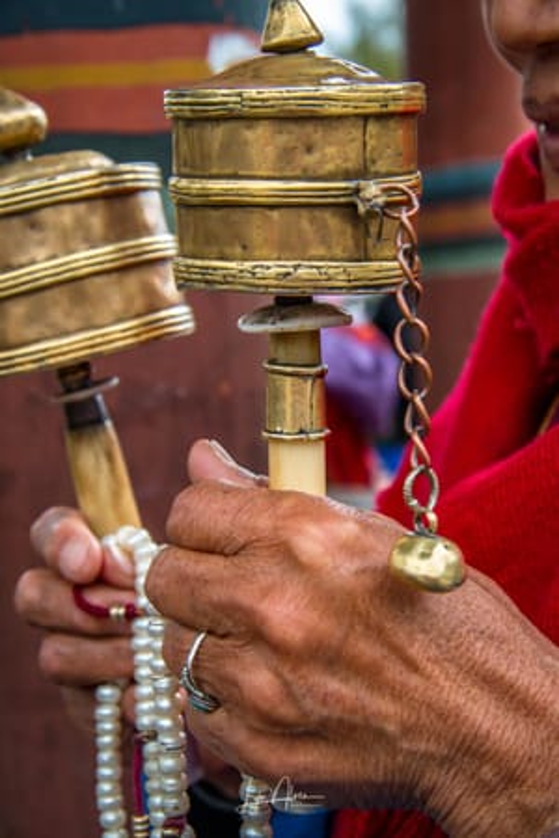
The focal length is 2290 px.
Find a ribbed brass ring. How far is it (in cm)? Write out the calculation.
Location: (295, 101)
Edge pixels: (164, 105), (423, 97)
Size in the image = √((423 − 164)² + (105 − 97)²) = 259 px
True size ≈ 7.5 cm
Depth = focal length × true size ÷ size in the image = 2290 × 7.5 ÷ 259 = 66.3 cm
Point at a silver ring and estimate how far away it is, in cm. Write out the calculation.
Location: (190, 682)
Edge pixels: (194, 637), (202, 712)
Size in the image = √((202 − 194)² + (712 − 637)²) = 75 px
True size ≈ 2.3 cm
Depth = focal length × true size ÷ size in the image = 2290 × 2.3 ÷ 75 = 70.2 cm
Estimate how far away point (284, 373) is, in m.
0.696
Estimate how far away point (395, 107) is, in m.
0.670
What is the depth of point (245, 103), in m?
0.663
